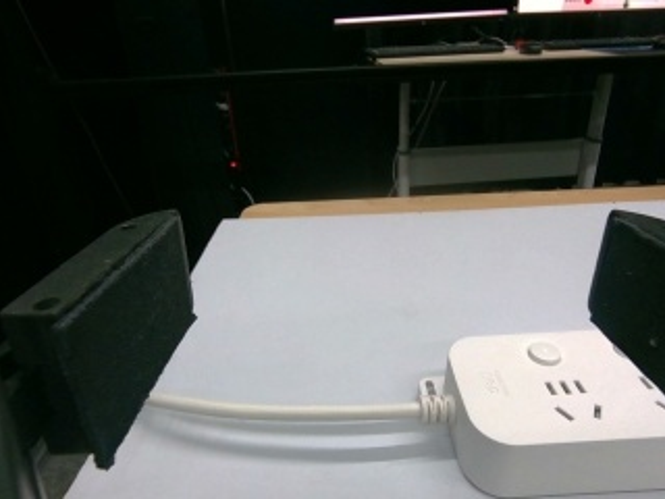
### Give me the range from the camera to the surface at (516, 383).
About 0.206 m.

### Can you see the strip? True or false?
True.

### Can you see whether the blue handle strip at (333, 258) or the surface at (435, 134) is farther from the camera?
I can't spot any blue handle strip.

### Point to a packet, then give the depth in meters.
I can't spot any packet.

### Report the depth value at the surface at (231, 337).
About 0.304 m.

